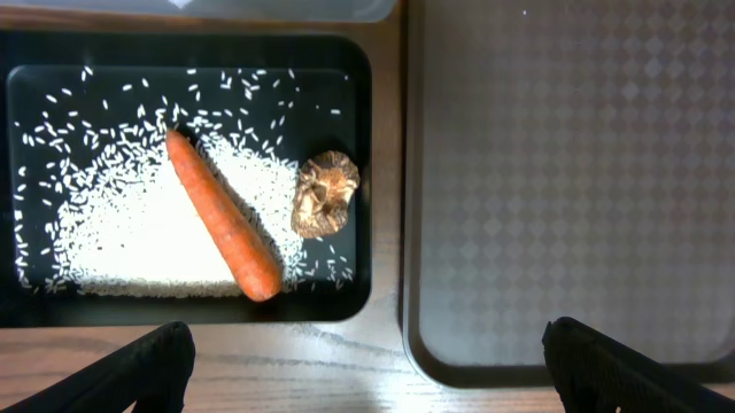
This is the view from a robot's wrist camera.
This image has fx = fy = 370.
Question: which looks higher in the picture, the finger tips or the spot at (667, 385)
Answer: The finger tips are higher in the picture.

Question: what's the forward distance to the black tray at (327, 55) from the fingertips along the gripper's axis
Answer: Close to 21.4 cm.

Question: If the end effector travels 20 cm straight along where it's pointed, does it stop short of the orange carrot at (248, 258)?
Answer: No

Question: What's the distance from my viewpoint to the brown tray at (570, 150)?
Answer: 28.7 cm or so.

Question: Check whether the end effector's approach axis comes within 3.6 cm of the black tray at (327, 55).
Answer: No

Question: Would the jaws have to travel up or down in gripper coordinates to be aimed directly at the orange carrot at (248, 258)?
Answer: Go down.

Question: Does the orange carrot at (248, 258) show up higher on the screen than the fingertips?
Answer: Yes.

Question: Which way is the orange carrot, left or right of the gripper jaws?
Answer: Looks like left.

